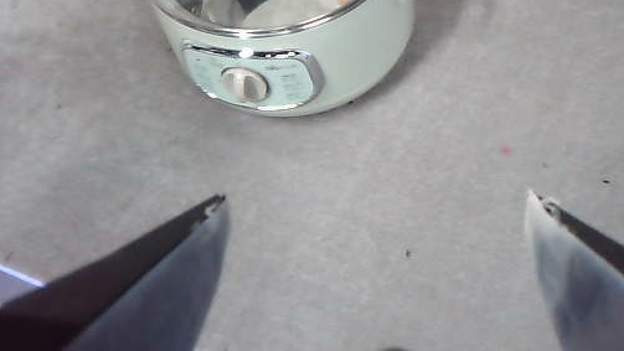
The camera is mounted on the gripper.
the knob at [245, 83] forward distance from tips along the tool axis: 0.33 m
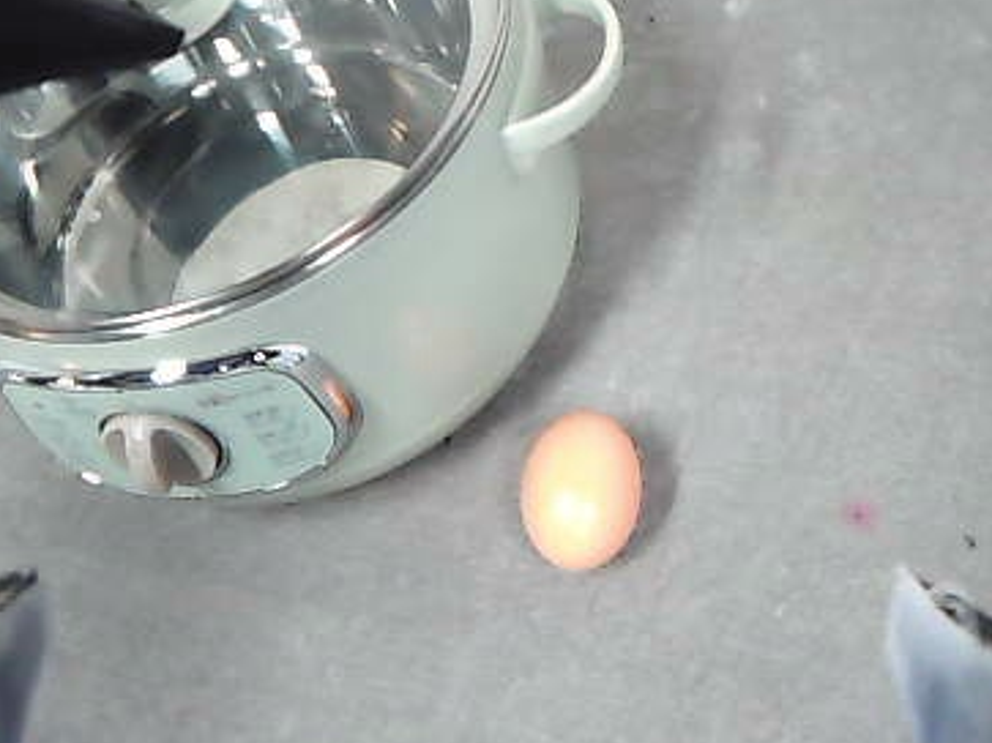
the lid at [138, 200] forward distance from tips along the tool axis: 0.41 m
